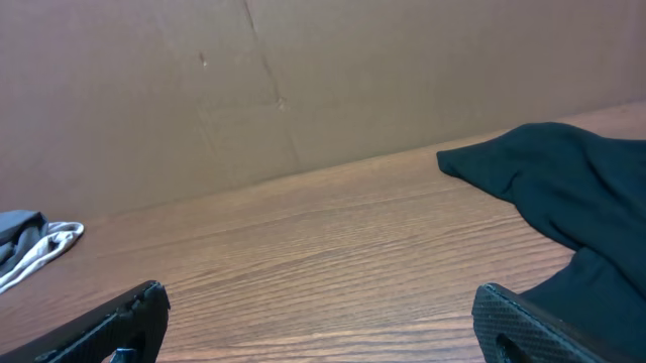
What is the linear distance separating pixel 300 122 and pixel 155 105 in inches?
10.41

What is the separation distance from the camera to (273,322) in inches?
13.08

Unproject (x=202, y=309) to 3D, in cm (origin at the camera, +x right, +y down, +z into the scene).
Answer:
(-13.5, 14.9, 37.5)

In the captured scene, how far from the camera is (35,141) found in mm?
631

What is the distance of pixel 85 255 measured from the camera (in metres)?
0.57

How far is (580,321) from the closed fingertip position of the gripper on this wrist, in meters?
0.26

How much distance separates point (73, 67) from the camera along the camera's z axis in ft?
1.85

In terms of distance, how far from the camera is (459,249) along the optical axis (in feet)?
1.16

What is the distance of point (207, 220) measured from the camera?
1.876 ft

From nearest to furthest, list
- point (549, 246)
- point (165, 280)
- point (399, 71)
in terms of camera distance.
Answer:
point (549, 246)
point (165, 280)
point (399, 71)

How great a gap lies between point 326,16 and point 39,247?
638 millimetres

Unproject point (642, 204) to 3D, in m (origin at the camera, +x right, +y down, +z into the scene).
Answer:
(0.324, 0.024, 0.326)

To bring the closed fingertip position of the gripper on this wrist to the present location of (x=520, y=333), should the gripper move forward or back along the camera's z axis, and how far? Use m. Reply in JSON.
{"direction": "back", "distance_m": 0.021}

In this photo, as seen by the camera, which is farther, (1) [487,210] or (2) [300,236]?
(2) [300,236]

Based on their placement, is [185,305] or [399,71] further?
[399,71]

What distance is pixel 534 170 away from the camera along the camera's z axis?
0.42 meters

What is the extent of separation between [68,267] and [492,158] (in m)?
0.71

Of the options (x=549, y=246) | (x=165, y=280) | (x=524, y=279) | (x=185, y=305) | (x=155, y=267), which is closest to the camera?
(x=524, y=279)

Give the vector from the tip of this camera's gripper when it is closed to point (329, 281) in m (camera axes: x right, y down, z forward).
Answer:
(0.011, 0.078, 0.268)

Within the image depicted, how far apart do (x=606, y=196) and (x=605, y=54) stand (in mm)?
340

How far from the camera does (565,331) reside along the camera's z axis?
6.4cm

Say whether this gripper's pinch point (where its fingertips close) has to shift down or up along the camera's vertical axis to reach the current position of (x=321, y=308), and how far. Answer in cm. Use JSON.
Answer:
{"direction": "down", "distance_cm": 9.5}

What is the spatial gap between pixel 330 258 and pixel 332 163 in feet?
0.92

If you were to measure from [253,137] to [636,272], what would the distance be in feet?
1.79

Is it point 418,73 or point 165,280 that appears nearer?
point 165,280

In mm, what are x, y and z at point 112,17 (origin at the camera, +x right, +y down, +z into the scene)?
(-337, -264, 526)

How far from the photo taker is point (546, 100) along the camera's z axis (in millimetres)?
580
